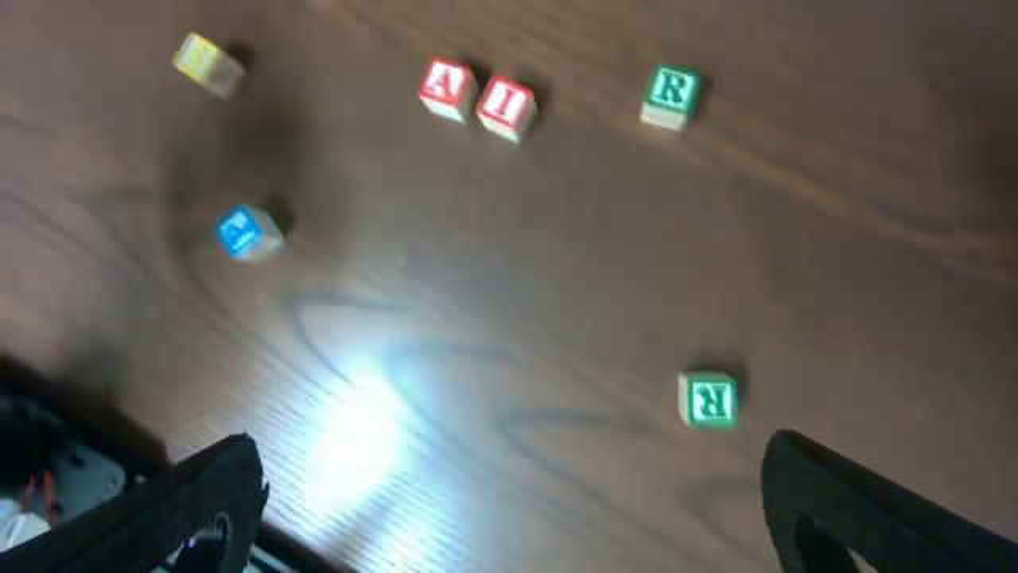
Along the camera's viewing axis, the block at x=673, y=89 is 338 millimeters out.
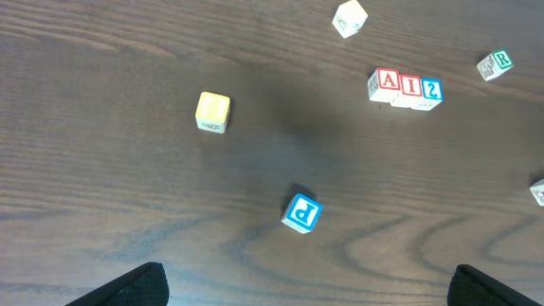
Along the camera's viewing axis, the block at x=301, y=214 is 308 millimeters out.
